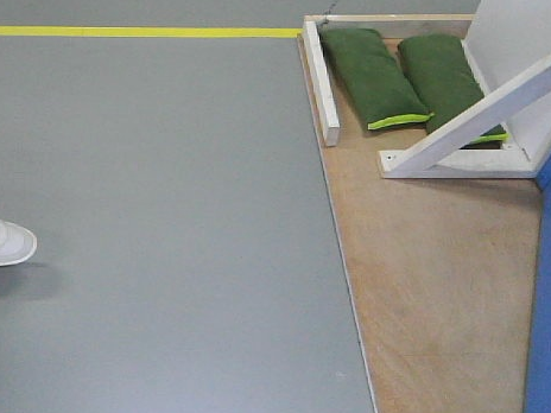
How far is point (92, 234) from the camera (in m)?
1.545
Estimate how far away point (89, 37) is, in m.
2.079
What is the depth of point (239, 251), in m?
1.516
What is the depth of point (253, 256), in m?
1.506
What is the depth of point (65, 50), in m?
2.041
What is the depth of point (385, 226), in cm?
154.5
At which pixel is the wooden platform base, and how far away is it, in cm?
(444, 266), 146.9 cm
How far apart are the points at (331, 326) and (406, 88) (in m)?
0.817
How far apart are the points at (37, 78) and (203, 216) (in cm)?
81.9
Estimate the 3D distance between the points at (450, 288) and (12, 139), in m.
1.293
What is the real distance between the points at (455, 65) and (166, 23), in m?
0.986
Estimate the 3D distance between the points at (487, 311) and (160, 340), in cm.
77.4
